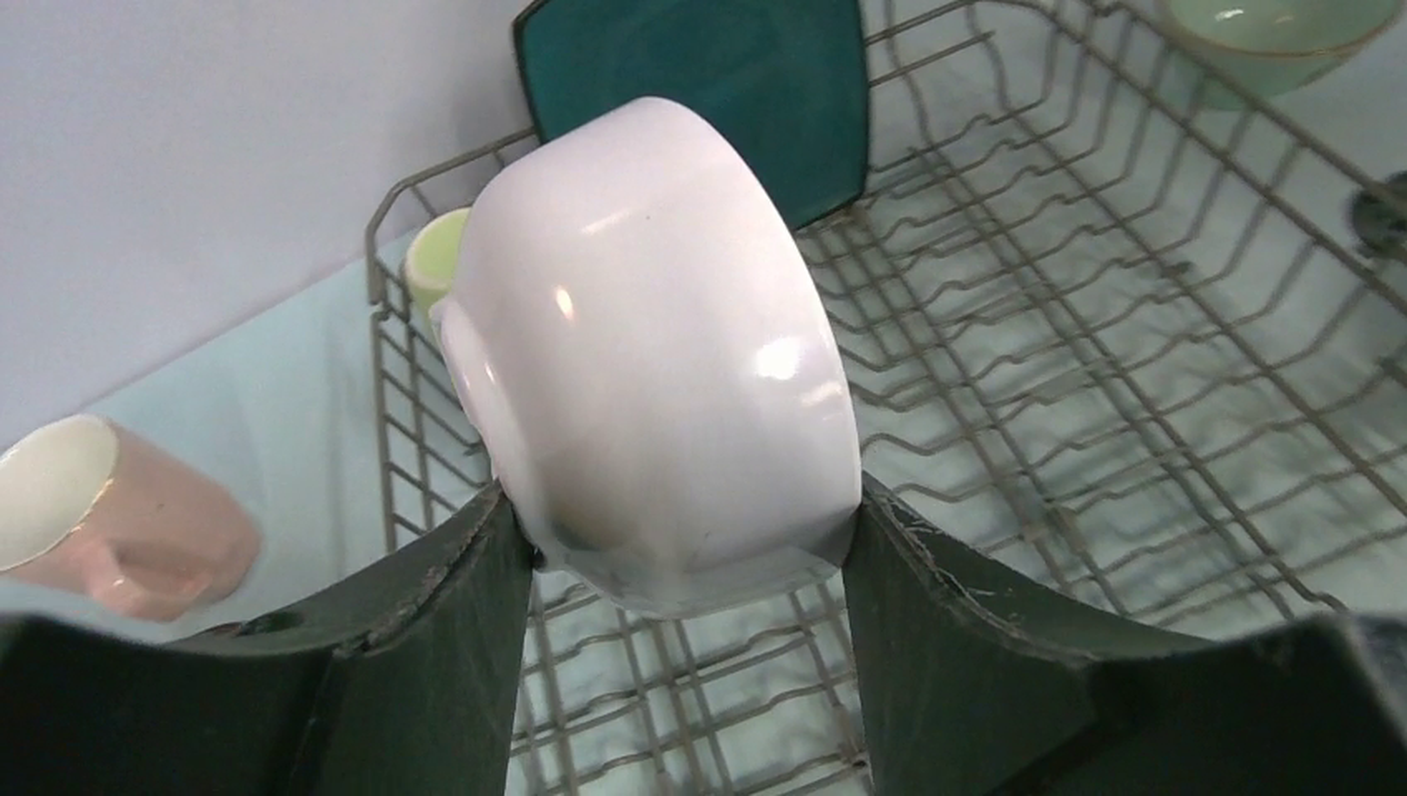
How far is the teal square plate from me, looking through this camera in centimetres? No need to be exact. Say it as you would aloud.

thirty-seven centimetres

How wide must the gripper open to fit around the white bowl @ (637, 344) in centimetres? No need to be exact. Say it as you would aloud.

six centimetres

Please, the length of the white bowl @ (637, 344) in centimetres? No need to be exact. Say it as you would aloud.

nine centimetres

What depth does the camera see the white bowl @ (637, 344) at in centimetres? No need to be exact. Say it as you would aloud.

ten centimetres

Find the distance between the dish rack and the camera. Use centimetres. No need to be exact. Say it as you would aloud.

thirty-nine centimetres

